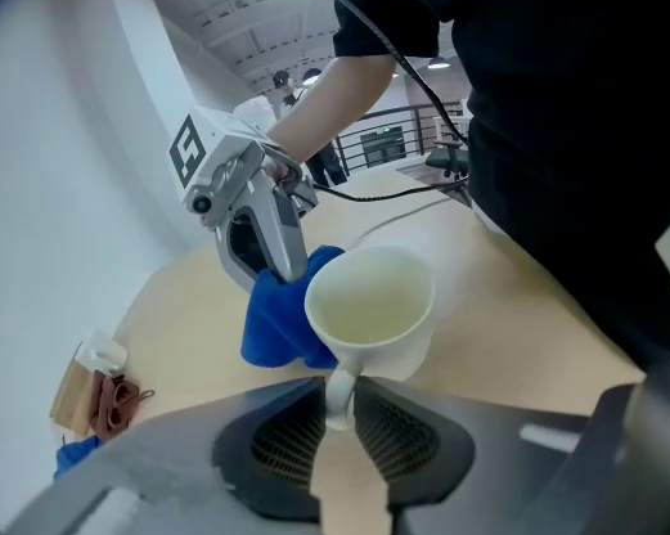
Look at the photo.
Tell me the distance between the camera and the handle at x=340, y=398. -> Approximately 3.9 inches
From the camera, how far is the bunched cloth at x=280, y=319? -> Approximately 4.9 inches
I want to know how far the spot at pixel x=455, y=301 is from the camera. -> Approximately 7.4 inches
